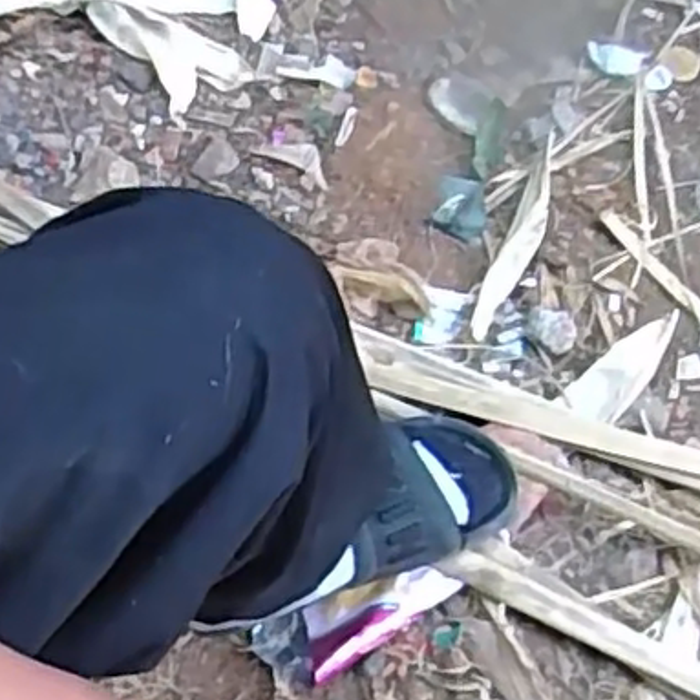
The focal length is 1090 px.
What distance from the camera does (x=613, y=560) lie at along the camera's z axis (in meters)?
0.82

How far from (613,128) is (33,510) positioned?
2.523 ft

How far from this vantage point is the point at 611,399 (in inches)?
34.06

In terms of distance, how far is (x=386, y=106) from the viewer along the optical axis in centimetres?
97.5

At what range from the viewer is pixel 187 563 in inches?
14.59

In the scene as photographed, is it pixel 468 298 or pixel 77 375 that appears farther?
pixel 468 298

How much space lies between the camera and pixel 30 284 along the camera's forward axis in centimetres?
34.4

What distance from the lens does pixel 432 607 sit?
78.6cm

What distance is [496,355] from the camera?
0.88 meters

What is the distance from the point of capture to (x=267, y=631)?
781 mm

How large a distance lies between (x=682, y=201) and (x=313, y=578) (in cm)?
50.2

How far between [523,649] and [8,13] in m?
0.70

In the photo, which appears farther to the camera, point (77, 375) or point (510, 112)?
point (510, 112)

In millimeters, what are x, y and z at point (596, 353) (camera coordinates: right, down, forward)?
(200, 3, 888)

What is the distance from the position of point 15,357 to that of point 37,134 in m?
0.67

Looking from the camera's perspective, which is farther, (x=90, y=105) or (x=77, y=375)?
(x=90, y=105)

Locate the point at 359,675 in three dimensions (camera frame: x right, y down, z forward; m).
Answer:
(0.006, 0.232, 0.775)

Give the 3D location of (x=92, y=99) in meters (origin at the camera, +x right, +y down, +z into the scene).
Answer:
(-0.231, -0.224, 0.983)

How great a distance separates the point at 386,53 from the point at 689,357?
0.39m

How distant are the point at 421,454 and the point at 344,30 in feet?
1.51

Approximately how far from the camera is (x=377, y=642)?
76.2cm
